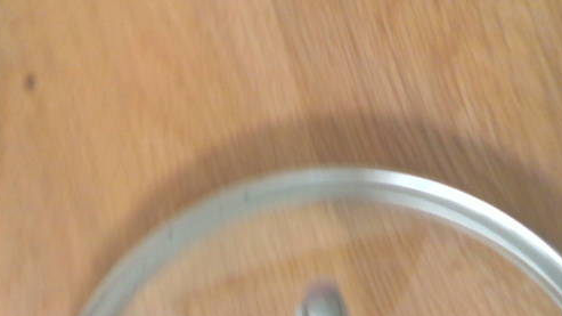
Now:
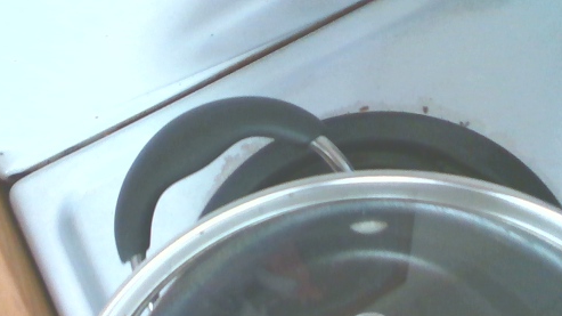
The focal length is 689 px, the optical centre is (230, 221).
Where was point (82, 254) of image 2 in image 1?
out of view
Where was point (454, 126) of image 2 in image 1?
out of view
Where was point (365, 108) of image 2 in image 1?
out of view
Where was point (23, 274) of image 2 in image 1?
out of view
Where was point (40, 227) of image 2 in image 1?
out of view
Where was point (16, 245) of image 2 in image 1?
out of view
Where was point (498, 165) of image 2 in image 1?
out of view
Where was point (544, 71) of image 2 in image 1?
out of view
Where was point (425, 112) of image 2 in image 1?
out of view
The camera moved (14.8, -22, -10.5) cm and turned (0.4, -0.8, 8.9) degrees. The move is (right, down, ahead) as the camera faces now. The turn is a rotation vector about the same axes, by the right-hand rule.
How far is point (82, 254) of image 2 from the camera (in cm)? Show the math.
Match in image 1: out of view, so can't triangulate
Estimated depth ≈ 33.3 cm
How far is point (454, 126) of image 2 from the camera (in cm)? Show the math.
Match in image 1: out of view, so can't triangulate
Estimated depth ≈ 31.0 cm
